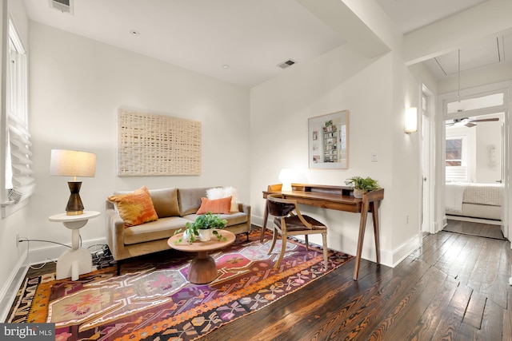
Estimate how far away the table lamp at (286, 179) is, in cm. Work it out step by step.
Endpoints: (286, 168), (286, 191)
True size ≈ 35.4 cm
Size in the image = 191 - 168 = 23 px
Focal length ≈ 230 px
Depth = focal length * true size / size in the image = 230 * 35.4 / 23 = 354.0 cm
